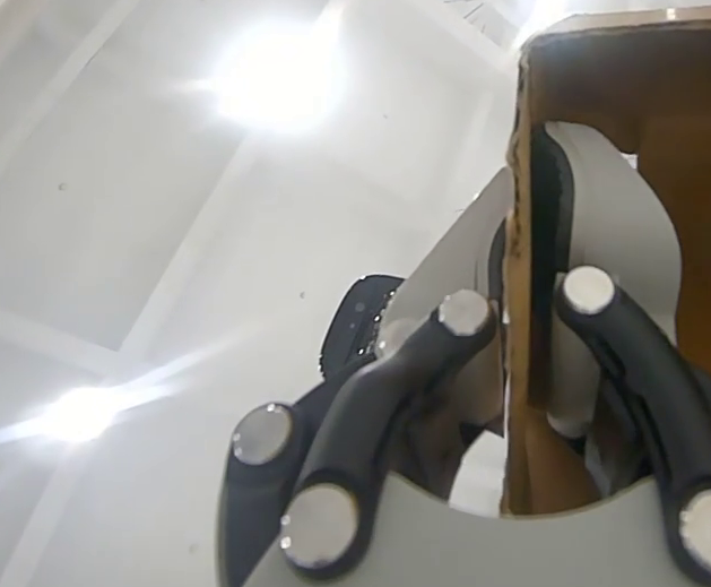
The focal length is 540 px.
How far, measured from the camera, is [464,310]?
85 mm

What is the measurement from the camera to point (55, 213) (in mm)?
3901

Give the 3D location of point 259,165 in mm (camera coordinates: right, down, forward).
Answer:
(-646, -884, 3949)

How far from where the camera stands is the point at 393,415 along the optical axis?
78 millimetres

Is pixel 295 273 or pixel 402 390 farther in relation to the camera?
pixel 295 273

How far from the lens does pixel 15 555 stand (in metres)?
4.126

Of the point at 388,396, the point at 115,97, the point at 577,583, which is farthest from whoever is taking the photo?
the point at 115,97

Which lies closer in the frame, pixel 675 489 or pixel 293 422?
pixel 675 489

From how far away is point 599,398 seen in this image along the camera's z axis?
0.278 ft

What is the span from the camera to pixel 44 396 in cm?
403.8

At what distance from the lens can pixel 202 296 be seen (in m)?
4.040

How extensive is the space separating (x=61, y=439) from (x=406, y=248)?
2.476 m

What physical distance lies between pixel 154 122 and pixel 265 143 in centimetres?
72.0

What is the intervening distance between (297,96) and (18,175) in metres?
1.796

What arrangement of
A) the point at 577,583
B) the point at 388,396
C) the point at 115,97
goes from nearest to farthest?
1. the point at 577,583
2. the point at 388,396
3. the point at 115,97

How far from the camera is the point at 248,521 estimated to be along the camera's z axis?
0.075m

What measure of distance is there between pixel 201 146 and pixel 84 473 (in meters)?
2.177

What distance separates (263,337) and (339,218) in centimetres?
94.5

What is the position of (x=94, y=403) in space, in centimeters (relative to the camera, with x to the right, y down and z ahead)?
(-158.5, 65.4, 407.3)

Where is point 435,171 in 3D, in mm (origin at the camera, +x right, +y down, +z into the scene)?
(614, -903, 4047)

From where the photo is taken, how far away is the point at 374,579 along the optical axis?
0.064m

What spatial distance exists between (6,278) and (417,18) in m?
3.233

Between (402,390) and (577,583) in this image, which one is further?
(402,390)
